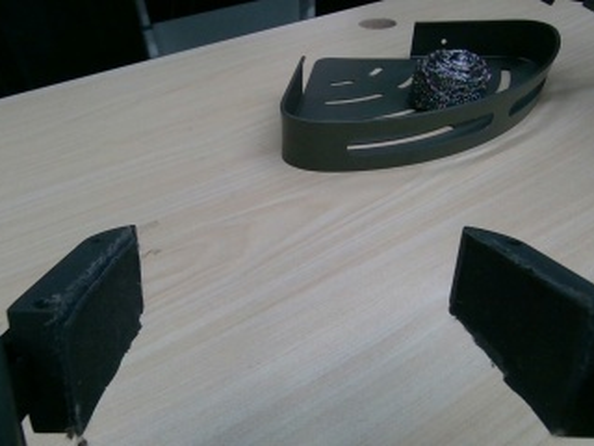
What's the range from the camera to the tray at (388, 153), in m? Format: JSON
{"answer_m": 0.297}

What's the range from the camera to the small round brown disc at (377, 25), in m? Format: JSON
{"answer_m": 0.538}

What's the range from the camera to the spot at (203, 274), in m? Format: JSON
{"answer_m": 0.233}

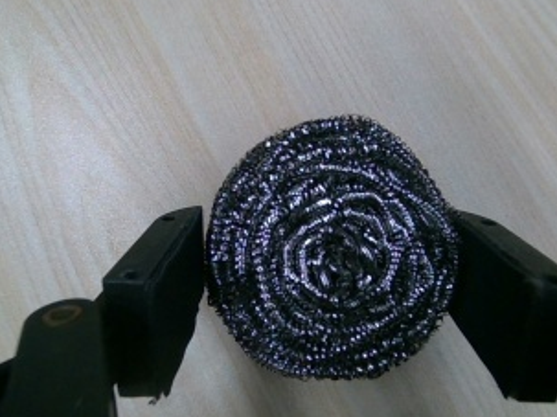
What's the range from the camera to the spot at (328, 197), in m? Format: JSON
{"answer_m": 0.074}

What's the range from the camera to the steel wool scourer at (331, 247), in m? Format: JSON
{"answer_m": 0.074}

What's the range from the camera to the spot at (440, 151), in m? Format: JSON
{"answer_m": 0.123}

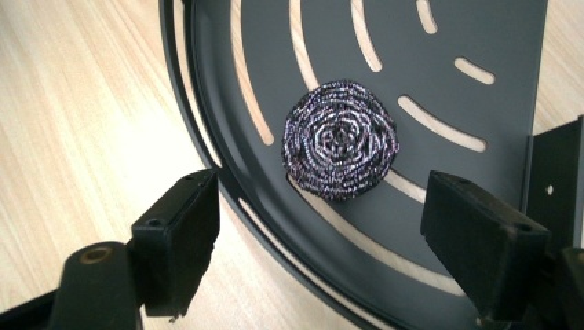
What's the range from the camera to the steel-wool scouring ball at (339, 139), in m? Format: JSON
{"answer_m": 0.142}

What's the range from the camera to the spot at (415, 190), in m? Format: JSON
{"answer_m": 0.174}

What's the range from the camera to the spot at (269, 264), in m? Format: JSON
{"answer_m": 0.179}

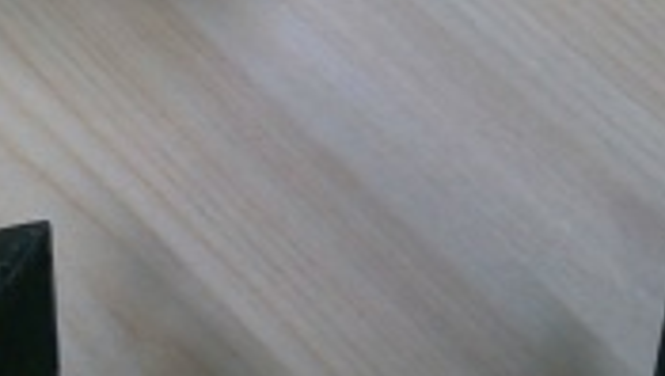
What's the range from the camera to the spot at (47, 210), in m? Format: JSON
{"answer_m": 0.125}

What's the range from the camera to the spot at (655, 374), in m? Format: JSON
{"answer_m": 0.116}

What's the range from the camera to the spot at (100, 294), in m? Format: JSON
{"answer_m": 0.121}

